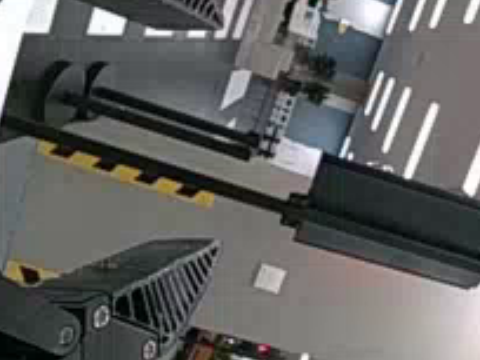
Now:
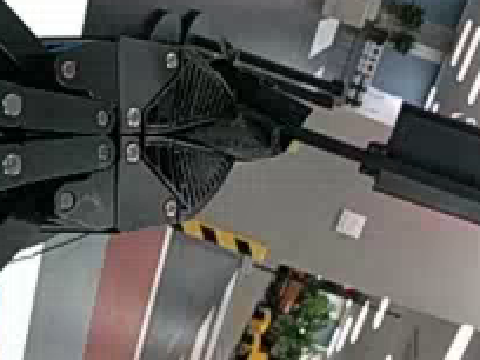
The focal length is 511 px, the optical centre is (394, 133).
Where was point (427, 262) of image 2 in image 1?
[349, 313]
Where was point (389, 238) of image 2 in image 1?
[310, 291]
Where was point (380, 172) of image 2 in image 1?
[300, 223]
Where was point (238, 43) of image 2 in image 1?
[146, 95]
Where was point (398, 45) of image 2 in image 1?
[312, 96]
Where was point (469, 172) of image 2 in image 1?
[389, 220]
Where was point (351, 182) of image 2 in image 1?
[271, 235]
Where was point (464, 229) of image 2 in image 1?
[385, 277]
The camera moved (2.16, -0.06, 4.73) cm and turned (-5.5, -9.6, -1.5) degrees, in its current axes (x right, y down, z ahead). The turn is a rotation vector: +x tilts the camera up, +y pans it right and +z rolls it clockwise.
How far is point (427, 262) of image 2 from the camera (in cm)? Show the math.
Match in image 1: (349, 313)
Lens distortion: small
Without the rotation = (349, 313) rotated by (5.5, 9.6, 1.5) degrees = (431, 259)
Shift in x = 431 - 427 = 4 px, too small to triangulate
Estimated depth: about 251.6 cm
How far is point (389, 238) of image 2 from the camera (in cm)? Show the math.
Match in image 1: (310, 291)
Lens distortion: small
Without the rotation = (310, 291) rotated by (5.5, 9.6, 1.5) degrees = (394, 236)
Shift in x = 394 - 389 = 5 px, too small to triangulate
Estimated depth: about 249.3 cm
